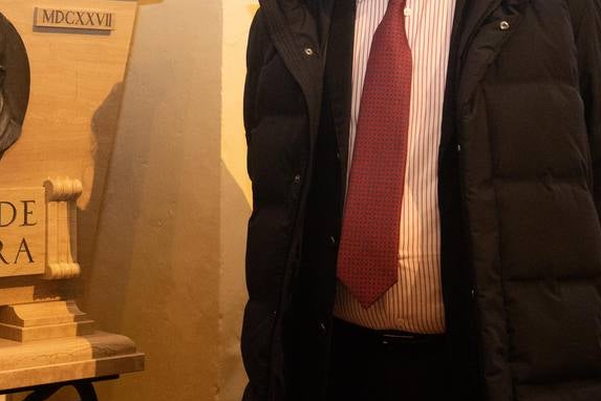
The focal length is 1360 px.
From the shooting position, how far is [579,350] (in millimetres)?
1961

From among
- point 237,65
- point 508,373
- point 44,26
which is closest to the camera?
point 508,373

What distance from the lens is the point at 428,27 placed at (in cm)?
206

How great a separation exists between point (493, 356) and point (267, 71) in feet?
1.85

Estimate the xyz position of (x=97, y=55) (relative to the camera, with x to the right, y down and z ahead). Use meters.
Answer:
(-0.36, -0.25, 2.37)

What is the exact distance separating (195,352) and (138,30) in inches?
27.2

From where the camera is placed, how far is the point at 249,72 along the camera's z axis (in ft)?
7.32

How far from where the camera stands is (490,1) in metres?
1.99

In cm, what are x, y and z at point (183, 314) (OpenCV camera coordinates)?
(-24, 23, 280)

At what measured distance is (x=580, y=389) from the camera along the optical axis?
1965 mm

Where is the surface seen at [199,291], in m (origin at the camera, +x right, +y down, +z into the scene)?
(-0.20, 0.18, 2.76)

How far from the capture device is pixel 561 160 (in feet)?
6.52

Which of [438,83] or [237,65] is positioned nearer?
[438,83]

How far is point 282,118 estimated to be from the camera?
6.84 ft

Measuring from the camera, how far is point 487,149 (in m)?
1.94

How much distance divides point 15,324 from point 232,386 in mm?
558

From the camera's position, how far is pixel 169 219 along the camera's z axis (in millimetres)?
2828

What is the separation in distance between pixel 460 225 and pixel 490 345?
179 millimetres

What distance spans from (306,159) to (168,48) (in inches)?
34.7

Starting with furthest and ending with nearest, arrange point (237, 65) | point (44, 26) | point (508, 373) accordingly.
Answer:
point (237, 65) > point (44, 26) > point (508, 373)

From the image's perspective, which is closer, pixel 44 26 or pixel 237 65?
pixel 44 26

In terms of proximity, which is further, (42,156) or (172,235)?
(172,235)

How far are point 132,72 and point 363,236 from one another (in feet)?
3.49
